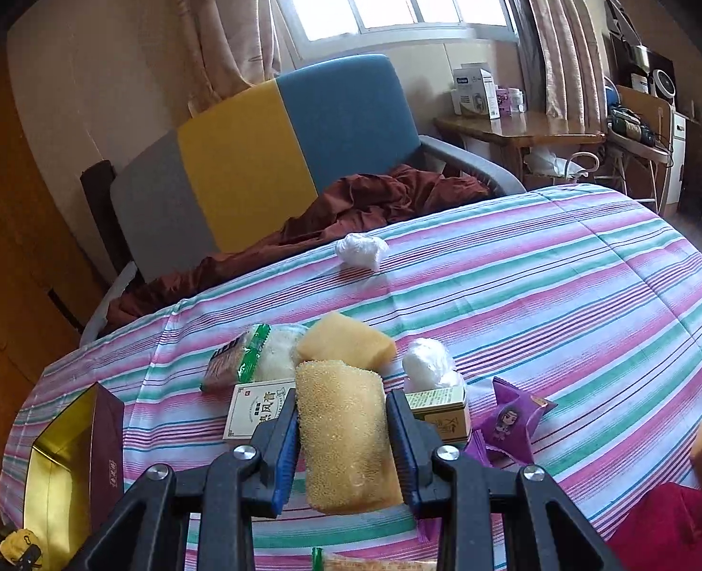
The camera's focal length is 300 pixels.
How much is the distance from pixel [363, 455] to pixel [528, 306] in millimetres? approx. 257 millimeters
How much is the distance from pixel [221, 352] to pixel [292, 421] in millimetres? approx. 222 millimeters
How much is the distance from pixel [499, 146] to pixel [452, 146] in millimetres? approx. 146 millimeters
What's the depth to pixel [363, 455] in millimetres? approx. 85 millimeters
